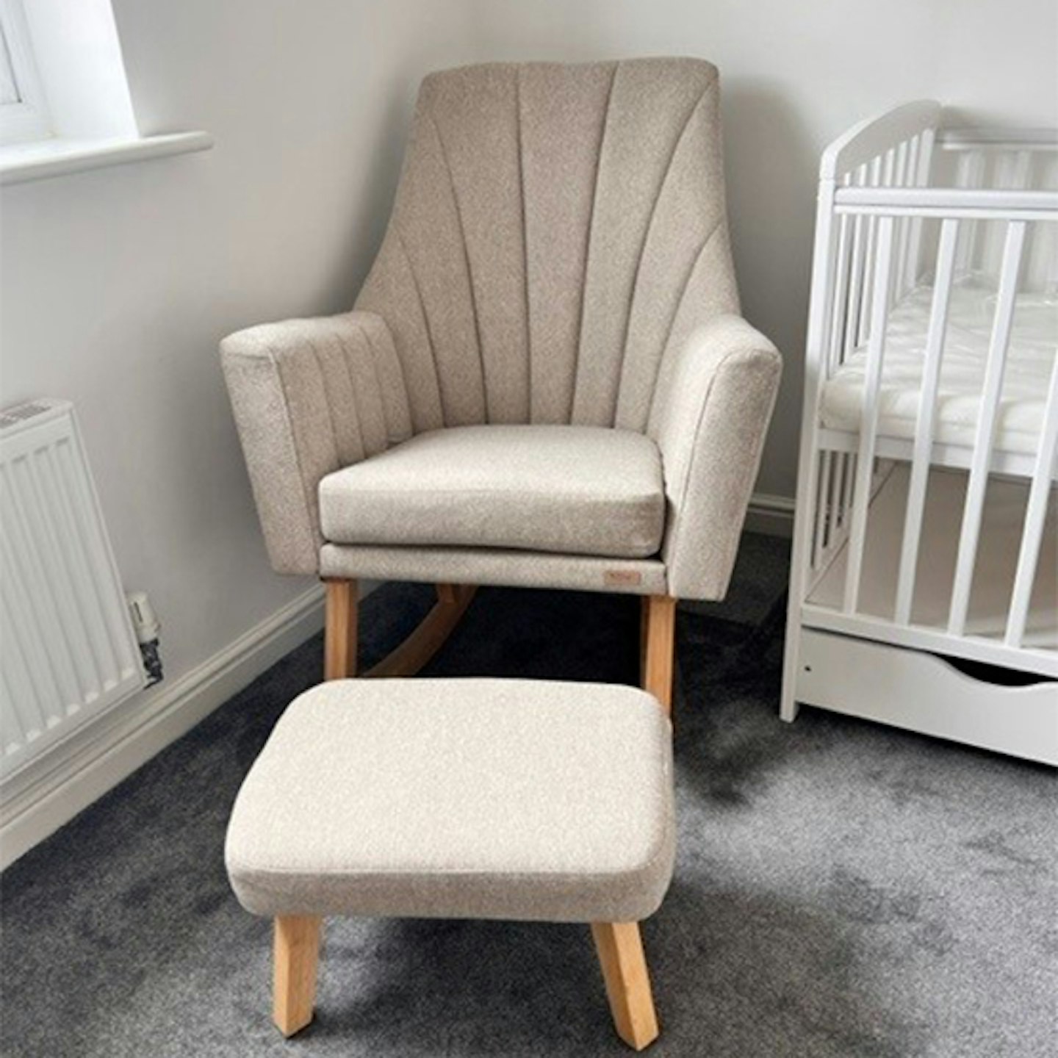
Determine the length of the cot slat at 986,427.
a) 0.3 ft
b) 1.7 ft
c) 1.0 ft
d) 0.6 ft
b

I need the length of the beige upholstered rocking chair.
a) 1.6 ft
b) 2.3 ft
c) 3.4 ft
c

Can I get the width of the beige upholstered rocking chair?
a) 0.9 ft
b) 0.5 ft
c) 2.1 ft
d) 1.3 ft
c

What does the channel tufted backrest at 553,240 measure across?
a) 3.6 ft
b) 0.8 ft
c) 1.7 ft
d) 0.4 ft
c

